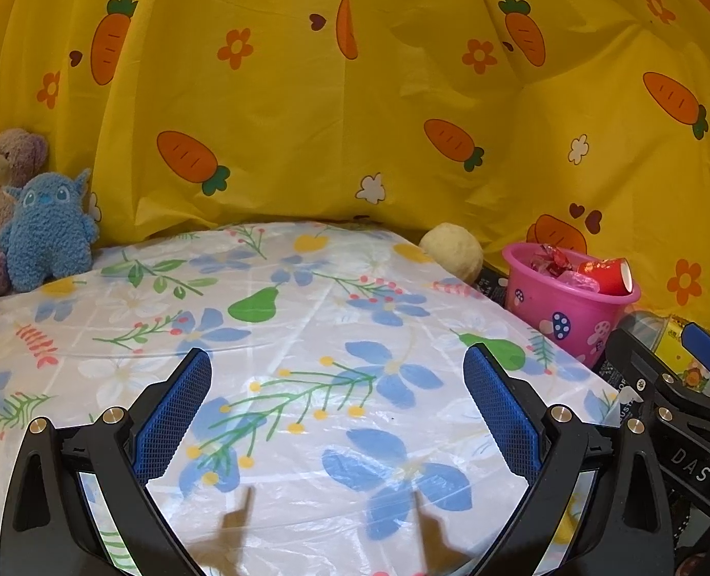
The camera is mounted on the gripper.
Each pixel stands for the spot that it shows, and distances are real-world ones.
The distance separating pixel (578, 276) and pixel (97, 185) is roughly 74 centimetres.
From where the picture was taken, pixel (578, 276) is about 33 centimetres away.
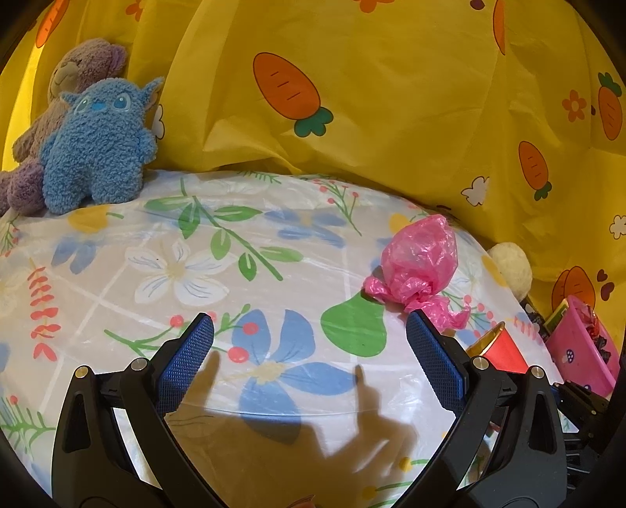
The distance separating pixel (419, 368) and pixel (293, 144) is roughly 36 centimetres.
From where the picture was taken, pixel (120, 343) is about 12 centimetres away.
